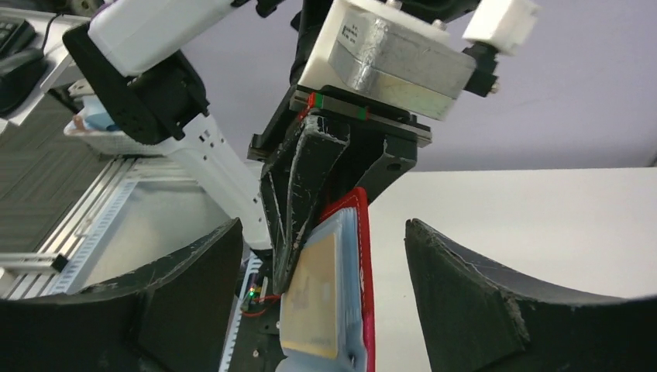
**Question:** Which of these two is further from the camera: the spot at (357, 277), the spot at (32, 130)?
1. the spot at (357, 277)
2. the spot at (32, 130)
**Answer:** 2.

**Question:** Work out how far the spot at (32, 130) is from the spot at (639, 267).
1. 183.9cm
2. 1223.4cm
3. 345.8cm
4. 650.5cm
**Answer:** 3.

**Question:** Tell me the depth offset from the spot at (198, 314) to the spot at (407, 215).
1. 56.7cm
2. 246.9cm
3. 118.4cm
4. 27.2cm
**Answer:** 1.

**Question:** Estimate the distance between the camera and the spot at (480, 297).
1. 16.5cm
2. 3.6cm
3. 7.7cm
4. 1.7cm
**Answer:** 3.

